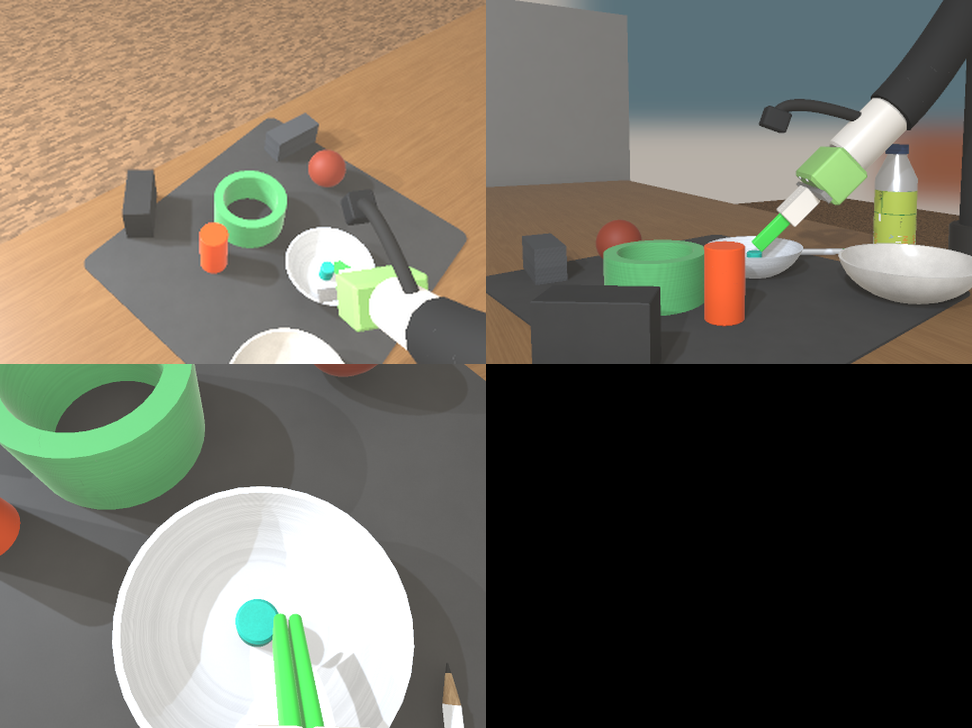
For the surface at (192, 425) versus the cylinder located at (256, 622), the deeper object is the surface at (192, 425).
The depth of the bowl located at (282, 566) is 16.8 cm.
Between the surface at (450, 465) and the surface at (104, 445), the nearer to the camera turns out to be the surface at (104, 445).
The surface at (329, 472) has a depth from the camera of 19.0 cm.
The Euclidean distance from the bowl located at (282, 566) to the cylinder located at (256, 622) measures 3.9 cm.
